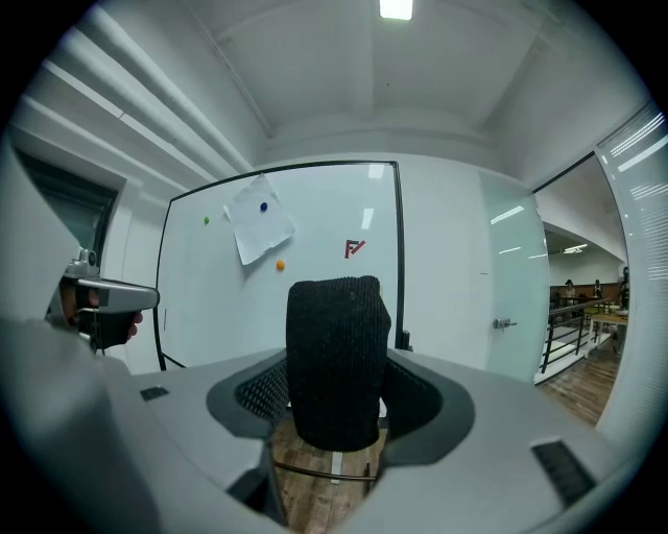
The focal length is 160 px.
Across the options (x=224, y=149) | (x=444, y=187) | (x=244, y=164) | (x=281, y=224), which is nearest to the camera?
(x=281, y=224)

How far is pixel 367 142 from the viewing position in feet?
4.67

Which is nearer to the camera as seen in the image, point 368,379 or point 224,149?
point 368,379

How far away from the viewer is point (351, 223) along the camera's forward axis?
48.0 centimetres

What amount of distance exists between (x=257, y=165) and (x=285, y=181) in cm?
151.4

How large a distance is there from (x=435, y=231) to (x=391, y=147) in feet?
3.44

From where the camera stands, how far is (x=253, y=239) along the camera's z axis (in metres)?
0.51

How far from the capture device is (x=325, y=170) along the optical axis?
512mm

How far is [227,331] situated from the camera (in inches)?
19.54

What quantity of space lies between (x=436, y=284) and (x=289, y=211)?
1136mm

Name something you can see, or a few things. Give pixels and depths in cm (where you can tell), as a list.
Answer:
- black felt eraser [337, 359]: 7.8 cm
- glass door [510, 304]

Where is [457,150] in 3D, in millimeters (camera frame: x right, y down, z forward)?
(1395, -1361, 1280)

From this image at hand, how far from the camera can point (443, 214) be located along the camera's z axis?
44.54 inches

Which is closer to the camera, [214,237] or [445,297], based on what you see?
[214,237]

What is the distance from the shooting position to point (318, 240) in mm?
487

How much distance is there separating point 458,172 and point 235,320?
6.606ft

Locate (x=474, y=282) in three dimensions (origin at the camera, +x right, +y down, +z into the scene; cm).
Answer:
(112.6, 10.5, 103.9)

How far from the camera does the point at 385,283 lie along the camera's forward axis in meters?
0.45
